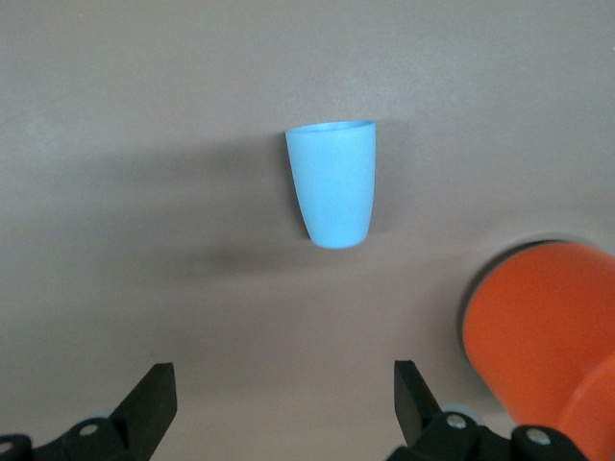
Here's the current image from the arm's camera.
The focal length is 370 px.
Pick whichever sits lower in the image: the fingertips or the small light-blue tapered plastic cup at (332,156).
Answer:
The fingertips are lower in the image.
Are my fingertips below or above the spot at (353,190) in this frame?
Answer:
In the frame, the fingertips are below the spot at (353,190).
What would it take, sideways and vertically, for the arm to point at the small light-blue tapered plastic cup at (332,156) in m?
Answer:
Needs 0.030 meters right and 0.104 meters up to point at the small light-blue tapered plastic cup at (332,156).
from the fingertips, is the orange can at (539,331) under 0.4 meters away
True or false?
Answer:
True
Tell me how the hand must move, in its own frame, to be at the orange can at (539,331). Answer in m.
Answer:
Using the gripper's own axes, the move from the fingertips to the orange can at (539,331) is 0.194 meters right, 0.034 meters down and 0.124 meters forward.
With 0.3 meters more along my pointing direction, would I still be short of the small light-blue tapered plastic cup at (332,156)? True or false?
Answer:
False
